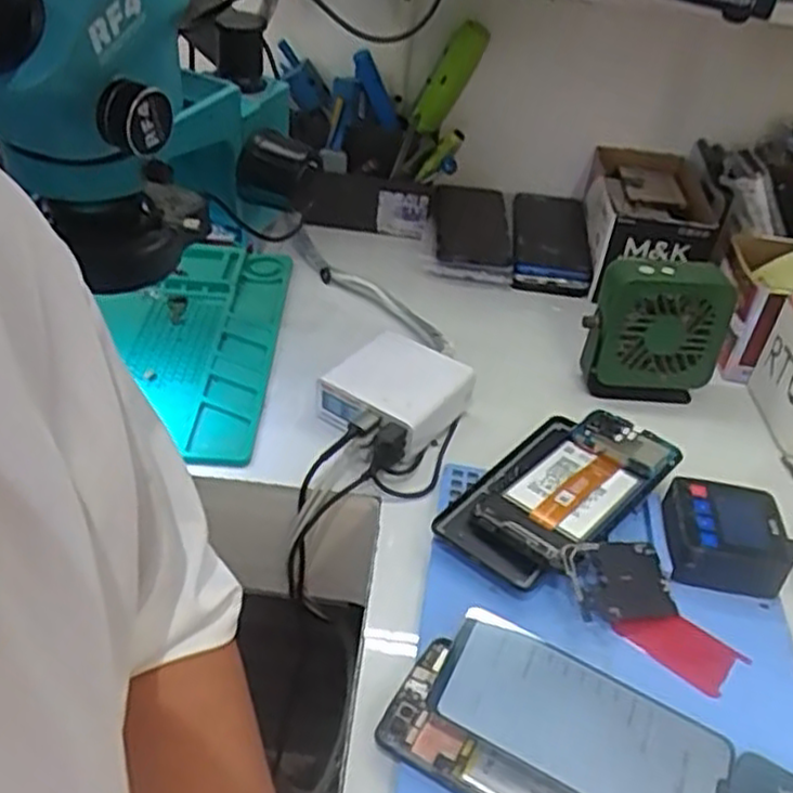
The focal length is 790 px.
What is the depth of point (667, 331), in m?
0.608
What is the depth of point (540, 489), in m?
0.523
